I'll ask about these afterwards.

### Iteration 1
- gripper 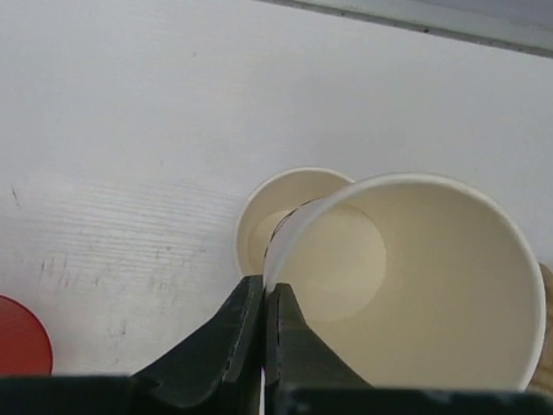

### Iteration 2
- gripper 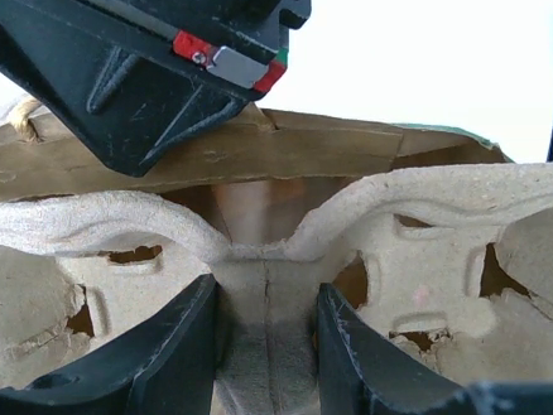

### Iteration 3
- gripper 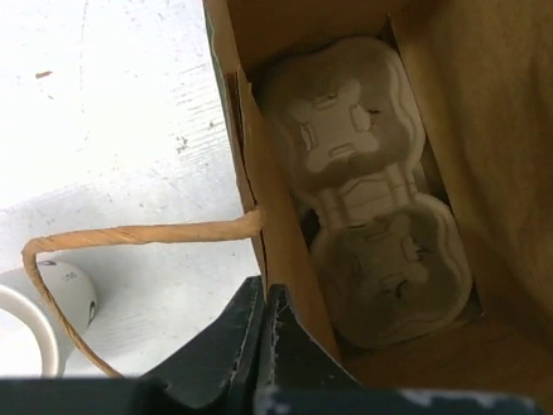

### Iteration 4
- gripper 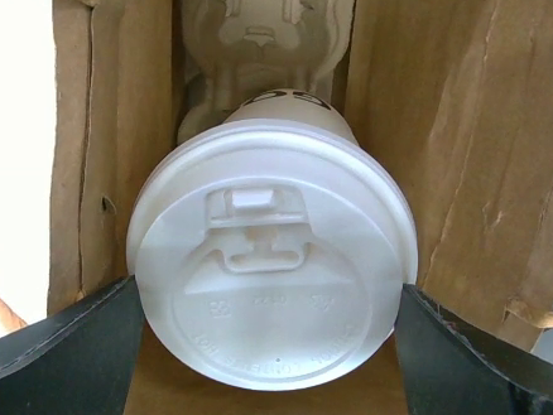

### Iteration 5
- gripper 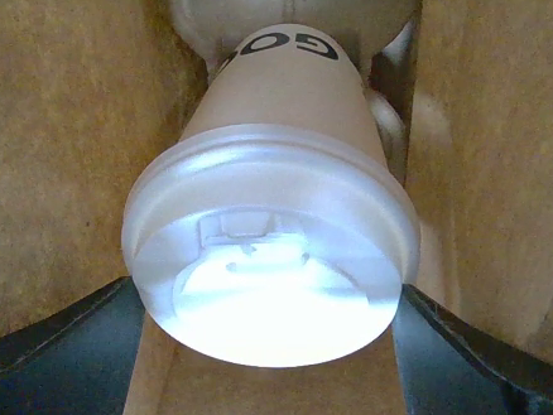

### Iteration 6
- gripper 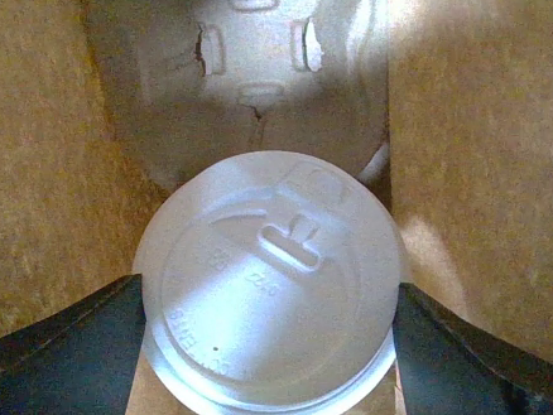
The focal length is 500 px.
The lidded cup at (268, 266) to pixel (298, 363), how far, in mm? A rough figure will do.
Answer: 26
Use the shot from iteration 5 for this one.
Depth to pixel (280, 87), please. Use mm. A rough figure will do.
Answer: 151
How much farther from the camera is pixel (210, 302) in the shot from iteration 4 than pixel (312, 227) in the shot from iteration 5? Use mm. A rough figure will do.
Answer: 31
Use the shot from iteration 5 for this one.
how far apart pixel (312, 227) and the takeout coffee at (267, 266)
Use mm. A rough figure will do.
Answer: 18
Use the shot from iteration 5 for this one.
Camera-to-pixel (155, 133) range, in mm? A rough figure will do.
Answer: 193
